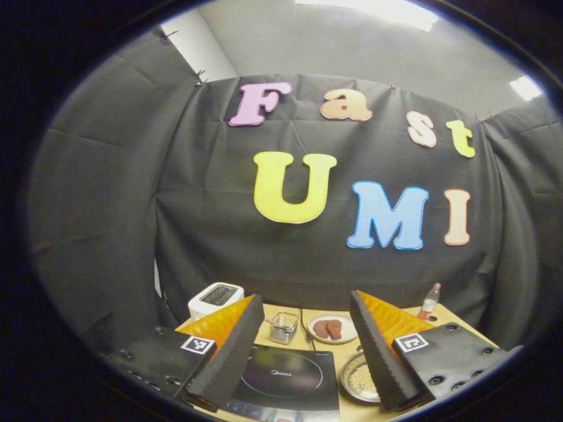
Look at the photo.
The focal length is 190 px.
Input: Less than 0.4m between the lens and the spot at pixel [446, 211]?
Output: no
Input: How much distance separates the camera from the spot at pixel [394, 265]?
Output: Its depth is about 71.4cm.
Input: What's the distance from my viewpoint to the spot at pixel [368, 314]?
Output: It's roughly 9.8cm from the lens.
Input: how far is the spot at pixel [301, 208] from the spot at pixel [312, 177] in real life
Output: Around 16.1cm.
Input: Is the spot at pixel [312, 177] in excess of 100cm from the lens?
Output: no
